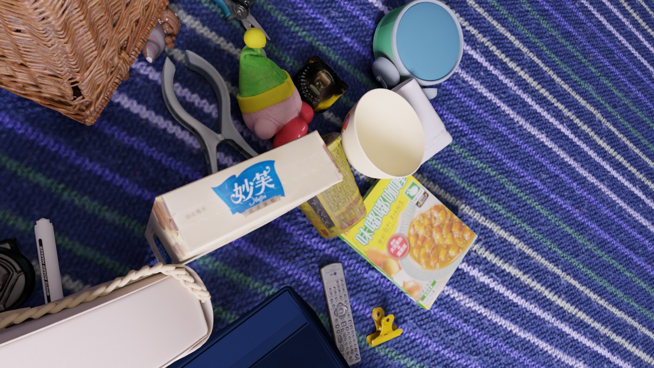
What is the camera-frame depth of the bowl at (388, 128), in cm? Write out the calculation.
Opposite edges: (383, 88), (383, 178)
True size parallel to the image plane ≈ 11.9 cm
Apparent size = 178 − 88 = 90 px
Focal length ≈ 470 px
Distance = focal length × true size / apparent size = 470 × 11.9 / 90 = 62.1 cm
